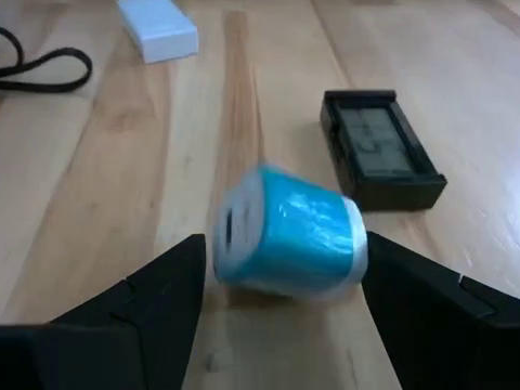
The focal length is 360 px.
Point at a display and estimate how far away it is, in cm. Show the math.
Position in the image: (378, 146)
Opposite edges: (337, 174), (411, 130)
Size in the image = √((411 − 337)² + (174 − 130)²) = 86 px
Real size ≈ 3.7 cm
Depth = focal length × real size ÷ size in the image = 360 × 3.7 ÷ 86 = 15.5 cm
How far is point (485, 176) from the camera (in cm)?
15.3
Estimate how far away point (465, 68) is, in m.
0.21
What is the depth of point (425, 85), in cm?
20.1
